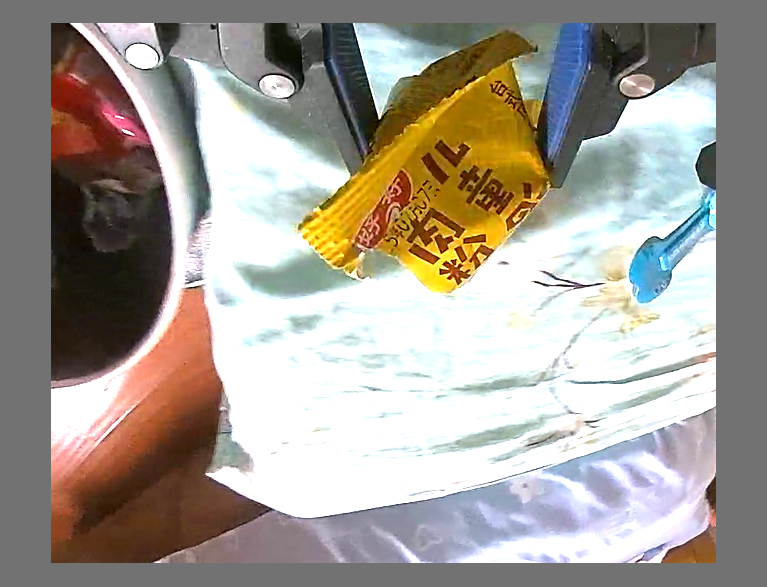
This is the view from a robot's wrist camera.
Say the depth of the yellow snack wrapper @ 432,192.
98 mm.
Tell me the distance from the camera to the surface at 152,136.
136 mm.
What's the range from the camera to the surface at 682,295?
252 mm.
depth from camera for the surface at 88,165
219 mm.
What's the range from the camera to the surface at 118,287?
223 mm.
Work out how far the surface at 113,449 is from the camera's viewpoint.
993 mm.
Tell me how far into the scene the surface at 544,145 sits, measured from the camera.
100 mm.
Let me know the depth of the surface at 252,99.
119 mm.
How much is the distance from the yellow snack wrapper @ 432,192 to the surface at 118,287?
198 mm.
